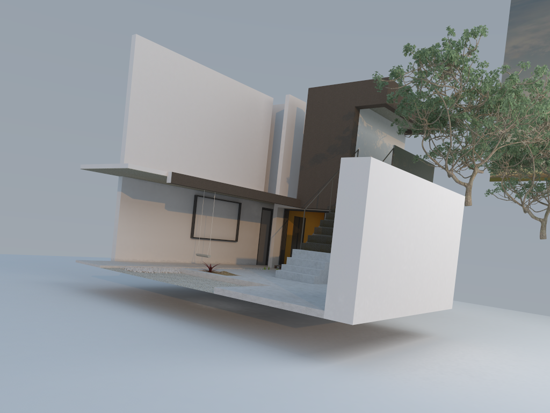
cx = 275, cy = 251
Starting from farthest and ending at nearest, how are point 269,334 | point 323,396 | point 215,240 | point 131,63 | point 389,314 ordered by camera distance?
1. point 215,240
2. point 131,63
3. point 269,334
4. point 389,314
5. point 323,396

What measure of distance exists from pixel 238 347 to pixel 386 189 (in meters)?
3.30

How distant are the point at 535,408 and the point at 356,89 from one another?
10.4m

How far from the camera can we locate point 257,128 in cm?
1592

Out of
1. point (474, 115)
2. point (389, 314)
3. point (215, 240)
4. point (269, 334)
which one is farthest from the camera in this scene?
point (215, 240)

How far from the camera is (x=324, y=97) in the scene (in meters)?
14.5

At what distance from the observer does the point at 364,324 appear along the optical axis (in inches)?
423

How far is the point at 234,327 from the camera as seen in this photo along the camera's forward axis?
8849 mm

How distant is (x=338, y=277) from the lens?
6839 mm

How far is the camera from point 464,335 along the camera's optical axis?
10.6m

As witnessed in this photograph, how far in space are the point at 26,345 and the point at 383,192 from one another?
5.34 meters

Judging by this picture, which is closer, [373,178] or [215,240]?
[373,178]

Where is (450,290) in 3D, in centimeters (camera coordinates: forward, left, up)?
(976, -362, -81)

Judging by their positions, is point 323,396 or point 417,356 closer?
point 323,396

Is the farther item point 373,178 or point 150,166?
point 150,166

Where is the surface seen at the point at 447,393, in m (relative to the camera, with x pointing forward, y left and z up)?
(6.07, -2.21, -1.81)

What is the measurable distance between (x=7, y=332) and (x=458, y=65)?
9.59 meters

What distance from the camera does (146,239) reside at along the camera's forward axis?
12.9 m

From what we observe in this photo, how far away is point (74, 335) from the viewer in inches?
276

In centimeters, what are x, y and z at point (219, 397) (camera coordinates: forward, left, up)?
(506, 59, -155)

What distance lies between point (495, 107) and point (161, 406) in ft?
33.9

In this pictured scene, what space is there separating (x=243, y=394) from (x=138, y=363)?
1.56 m

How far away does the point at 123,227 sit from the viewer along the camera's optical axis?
40.5ft
